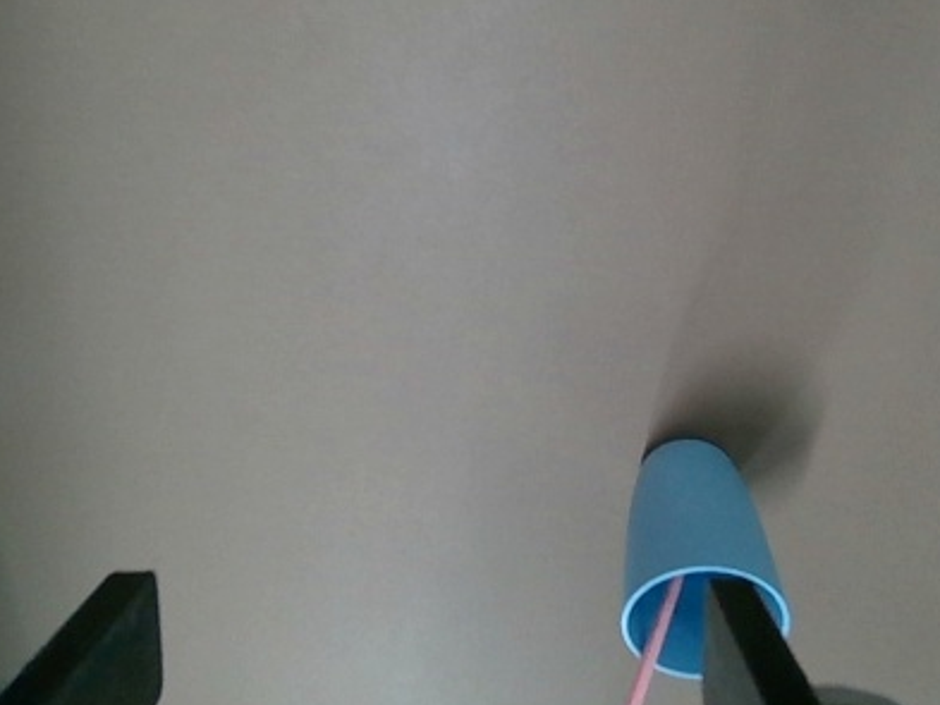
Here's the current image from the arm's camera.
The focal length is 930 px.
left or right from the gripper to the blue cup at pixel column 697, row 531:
right
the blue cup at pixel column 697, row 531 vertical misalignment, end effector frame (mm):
96 down
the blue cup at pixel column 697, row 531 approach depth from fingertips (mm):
255
